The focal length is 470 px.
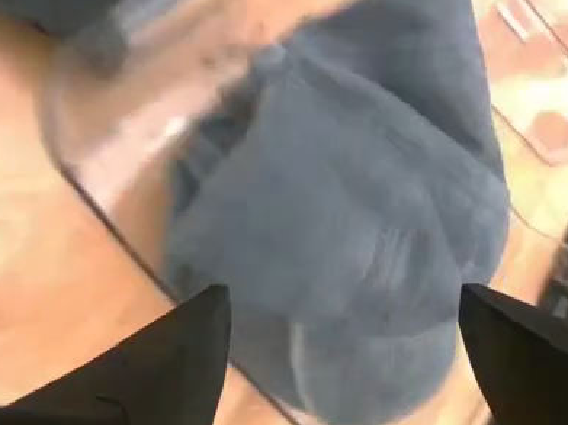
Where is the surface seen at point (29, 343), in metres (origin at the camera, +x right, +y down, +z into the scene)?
(-0.124, 0.064, 0.231)

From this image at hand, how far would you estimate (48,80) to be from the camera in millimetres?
247

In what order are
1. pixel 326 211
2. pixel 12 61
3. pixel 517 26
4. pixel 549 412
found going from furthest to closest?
pixel 517 26
pixel 12 61
pixel 326 211
pixel 549 412

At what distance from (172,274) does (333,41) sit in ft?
0.477

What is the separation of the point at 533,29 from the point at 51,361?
1.575ft

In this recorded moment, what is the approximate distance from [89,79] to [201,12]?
0.266 ft

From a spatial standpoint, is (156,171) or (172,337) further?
(156,171)

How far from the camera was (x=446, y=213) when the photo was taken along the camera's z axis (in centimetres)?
18.6

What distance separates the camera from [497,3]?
1.374 ft

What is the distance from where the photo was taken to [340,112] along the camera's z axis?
0.187 m

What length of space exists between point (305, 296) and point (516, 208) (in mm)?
294

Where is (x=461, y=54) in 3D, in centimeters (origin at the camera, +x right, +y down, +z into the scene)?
(7.2, -6.5, 19.0)

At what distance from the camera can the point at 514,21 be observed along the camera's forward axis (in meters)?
0.428

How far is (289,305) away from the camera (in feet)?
0.608

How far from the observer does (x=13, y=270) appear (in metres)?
0.232

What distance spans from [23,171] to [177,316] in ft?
0.626

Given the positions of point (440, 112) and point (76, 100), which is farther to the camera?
point (76, 100)

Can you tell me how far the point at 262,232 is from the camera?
7.31 inches

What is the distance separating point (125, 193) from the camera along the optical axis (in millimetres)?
259

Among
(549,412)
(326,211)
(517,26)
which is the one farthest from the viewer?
(517,26)

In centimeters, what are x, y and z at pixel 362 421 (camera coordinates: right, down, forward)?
(3.5, 9.2, 20.5)

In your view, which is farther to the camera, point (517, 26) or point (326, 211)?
point (517, 26)

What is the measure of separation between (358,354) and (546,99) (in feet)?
1.210
